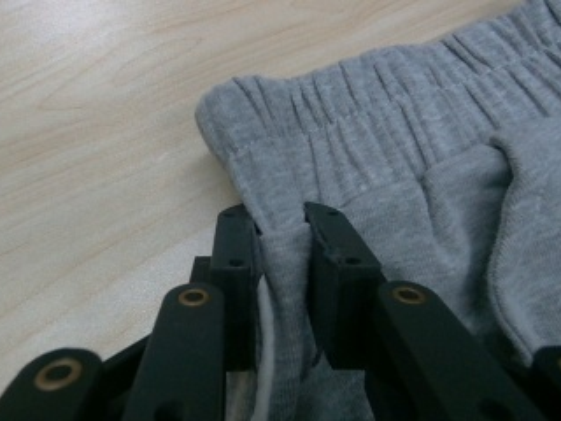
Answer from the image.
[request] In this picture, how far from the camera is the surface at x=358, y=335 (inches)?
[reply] 3.1 in.
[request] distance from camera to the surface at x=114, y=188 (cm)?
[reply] 12.2 cm.
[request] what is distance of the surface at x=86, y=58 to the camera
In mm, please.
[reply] 138 mm.
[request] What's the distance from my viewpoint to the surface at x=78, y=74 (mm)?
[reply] 136 mm.
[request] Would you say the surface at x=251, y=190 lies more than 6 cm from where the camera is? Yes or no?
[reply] Yes.
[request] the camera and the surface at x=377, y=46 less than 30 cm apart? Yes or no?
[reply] Yes.
